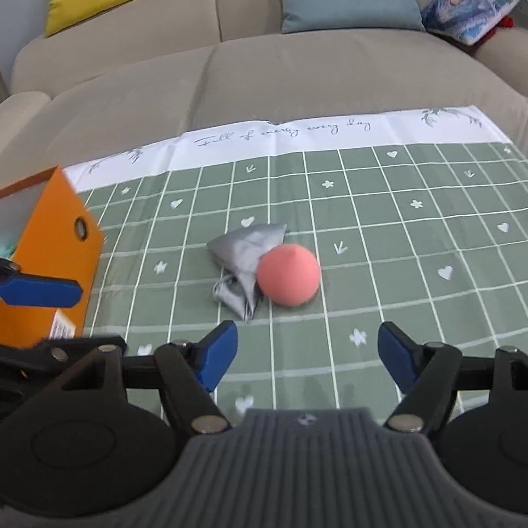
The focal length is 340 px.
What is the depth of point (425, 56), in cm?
65.3
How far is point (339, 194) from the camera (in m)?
0.36
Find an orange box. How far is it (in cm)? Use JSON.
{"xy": [39, 214], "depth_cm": 22.6}
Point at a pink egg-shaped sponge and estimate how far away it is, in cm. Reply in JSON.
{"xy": [287, 272], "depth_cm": 25.7}
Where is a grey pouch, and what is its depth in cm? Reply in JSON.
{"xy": [238, 250], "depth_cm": 29.2}
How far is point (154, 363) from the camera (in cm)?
9.0
